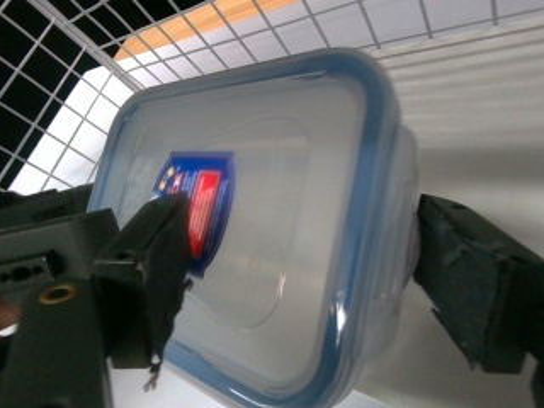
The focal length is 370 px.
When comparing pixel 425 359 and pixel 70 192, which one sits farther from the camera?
pixel 70 192

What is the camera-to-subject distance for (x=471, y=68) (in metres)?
0.155

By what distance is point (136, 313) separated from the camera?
64 millimetres

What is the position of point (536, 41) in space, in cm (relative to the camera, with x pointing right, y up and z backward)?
(10.3, 6.3, -14.5)

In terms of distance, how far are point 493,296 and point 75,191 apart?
176mm

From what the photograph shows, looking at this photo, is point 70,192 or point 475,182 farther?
point 70,192

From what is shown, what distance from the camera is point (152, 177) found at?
11.9cm

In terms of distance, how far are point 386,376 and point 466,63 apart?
0.425 ft

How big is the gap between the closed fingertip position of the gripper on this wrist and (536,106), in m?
0.099

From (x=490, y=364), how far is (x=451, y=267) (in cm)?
1.9

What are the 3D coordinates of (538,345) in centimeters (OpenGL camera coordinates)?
(4.6, -2.4, -6.4)

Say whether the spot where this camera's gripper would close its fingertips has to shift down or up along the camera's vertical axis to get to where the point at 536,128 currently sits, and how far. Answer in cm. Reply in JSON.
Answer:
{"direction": "up", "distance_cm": 3.5}

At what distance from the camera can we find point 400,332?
0.389 ft

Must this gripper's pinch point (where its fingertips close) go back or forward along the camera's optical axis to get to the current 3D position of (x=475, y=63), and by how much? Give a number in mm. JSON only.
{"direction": "forward", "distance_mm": 42}

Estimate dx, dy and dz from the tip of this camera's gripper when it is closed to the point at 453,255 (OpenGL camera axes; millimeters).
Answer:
(31, -2, 35)

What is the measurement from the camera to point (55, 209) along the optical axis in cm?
17.3

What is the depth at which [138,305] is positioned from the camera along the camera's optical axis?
64 millimetres

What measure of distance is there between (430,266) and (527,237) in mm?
49

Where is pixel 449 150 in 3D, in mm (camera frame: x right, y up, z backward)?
(67, 20, -141)

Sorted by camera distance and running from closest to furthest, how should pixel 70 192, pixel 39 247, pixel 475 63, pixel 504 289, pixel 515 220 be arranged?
1. pixel 504 289
2. pixel 39 247
3. pixel 515 220
4. pixel 475 63
5. pixel 70 192

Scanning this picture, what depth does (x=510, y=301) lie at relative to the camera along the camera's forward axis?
2.55 inches

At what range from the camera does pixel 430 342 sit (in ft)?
0.370

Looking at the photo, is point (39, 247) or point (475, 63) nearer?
point (39, 247)

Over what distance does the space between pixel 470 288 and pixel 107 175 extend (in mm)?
126

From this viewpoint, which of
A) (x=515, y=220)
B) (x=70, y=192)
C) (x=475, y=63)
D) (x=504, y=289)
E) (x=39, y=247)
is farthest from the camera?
(x=70, y=192)

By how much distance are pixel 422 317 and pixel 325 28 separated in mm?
191

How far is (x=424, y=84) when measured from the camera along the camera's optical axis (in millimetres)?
164
